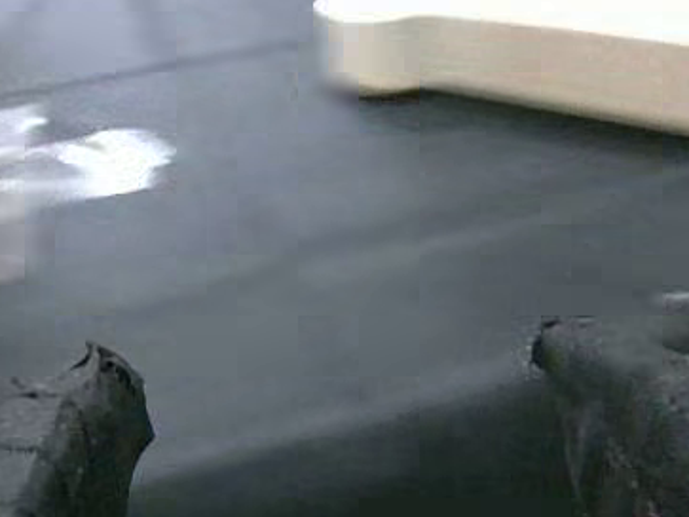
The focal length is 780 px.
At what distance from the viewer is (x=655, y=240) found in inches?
9.85

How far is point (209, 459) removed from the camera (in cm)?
17.8

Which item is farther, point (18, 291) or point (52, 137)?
point (52, 137)

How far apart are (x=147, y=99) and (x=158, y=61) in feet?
0.164

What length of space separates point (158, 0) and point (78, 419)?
1.479ft

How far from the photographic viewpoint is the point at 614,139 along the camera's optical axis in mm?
308

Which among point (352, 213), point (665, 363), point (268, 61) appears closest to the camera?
point (665, 363)

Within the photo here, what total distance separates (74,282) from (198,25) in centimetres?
24.6

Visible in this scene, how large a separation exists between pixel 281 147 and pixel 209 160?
0.030m

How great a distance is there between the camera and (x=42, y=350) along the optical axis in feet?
0.690

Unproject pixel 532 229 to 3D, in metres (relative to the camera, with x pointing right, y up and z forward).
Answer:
(0.062, 0.010, 0.259)

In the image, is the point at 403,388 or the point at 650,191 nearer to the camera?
the point at 403,388

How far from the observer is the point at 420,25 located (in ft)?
1.120

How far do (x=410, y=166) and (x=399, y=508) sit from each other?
5.74 inches

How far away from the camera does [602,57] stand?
0.313m

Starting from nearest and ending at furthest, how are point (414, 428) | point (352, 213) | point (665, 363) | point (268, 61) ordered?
point (665, 363)
point (414, 428)
point (352, 213)
point (268, 61)

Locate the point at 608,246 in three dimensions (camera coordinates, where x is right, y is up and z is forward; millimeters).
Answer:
(83, 4, 249)

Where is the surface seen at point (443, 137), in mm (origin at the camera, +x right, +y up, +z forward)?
(39, 49, 316)

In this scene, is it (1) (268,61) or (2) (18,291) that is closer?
(2) (18,291)

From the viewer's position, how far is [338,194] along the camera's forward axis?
0.922ft

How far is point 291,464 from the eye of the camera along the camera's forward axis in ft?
0.593

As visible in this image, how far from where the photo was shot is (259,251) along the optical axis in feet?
0.823

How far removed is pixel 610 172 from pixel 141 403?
0.228 meters
